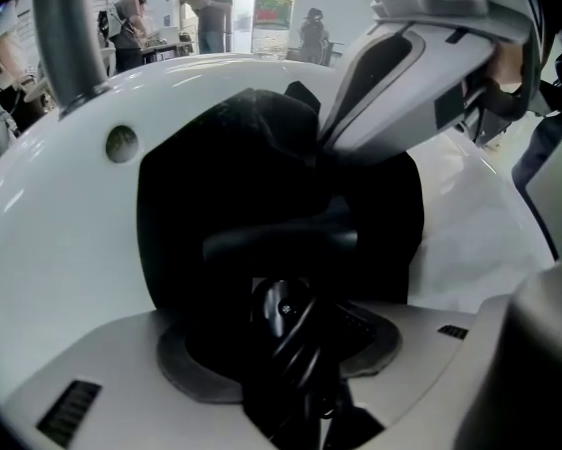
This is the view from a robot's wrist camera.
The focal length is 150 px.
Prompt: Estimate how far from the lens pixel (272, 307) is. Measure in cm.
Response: About 8.5cm from the camera.

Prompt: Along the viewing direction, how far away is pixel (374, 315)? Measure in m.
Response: Maybe 0.058m.

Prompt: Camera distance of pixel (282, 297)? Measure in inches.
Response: Depth: 3.4in.

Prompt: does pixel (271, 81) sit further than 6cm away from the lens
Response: yes

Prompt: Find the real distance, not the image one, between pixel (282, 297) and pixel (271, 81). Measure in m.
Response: About 0.225m, straight-line.

